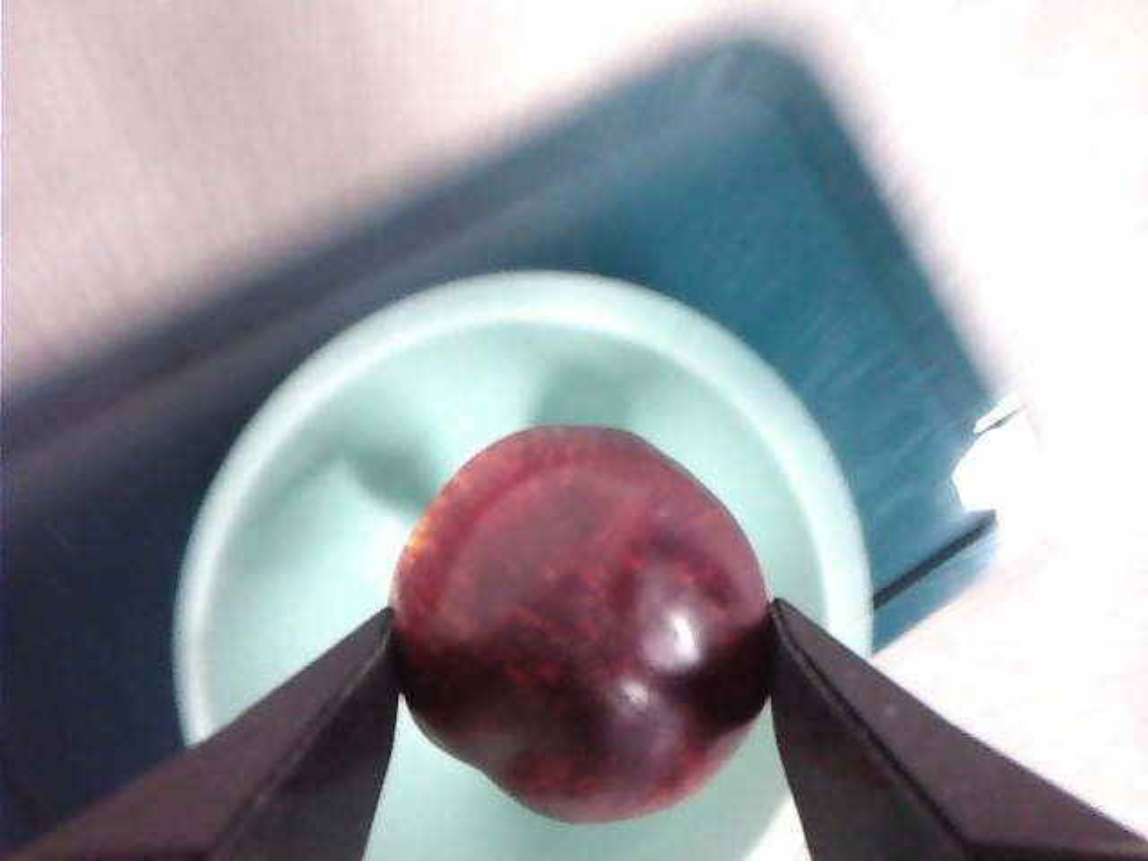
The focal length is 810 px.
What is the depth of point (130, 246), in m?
0.20
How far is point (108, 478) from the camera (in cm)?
19.0
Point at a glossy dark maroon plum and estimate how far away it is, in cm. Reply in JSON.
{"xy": [583, 673], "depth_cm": 10.0}
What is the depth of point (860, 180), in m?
0.23
